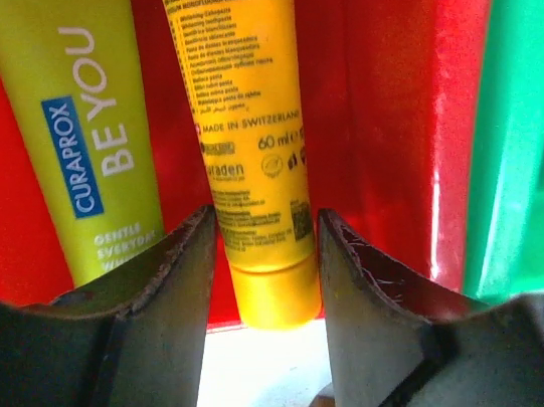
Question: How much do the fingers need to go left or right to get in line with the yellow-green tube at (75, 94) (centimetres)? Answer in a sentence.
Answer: The TCP must translate sideways to align with the yellow-green tube at (75, 94), by 4.9 cm to the left.

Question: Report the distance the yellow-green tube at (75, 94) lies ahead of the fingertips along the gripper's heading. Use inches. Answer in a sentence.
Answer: Along the gripper's pointing direction, the yellow-green tube at (75, 94) lies ahead of the fingertips by 0.2 in.

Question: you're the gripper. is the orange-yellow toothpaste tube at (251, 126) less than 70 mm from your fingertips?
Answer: yes

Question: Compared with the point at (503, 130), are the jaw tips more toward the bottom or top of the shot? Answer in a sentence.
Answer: The jaw tips are nearer the bottom of the shot than the point at (503, 130).

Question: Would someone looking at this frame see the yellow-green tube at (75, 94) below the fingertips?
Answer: No.

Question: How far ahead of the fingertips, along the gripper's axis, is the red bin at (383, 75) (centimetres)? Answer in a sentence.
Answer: Moving straight along its axis, the tool tip reaches the level of the red bin at (383, 75) after 0.8 cm.

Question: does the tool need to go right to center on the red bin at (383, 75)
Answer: yes

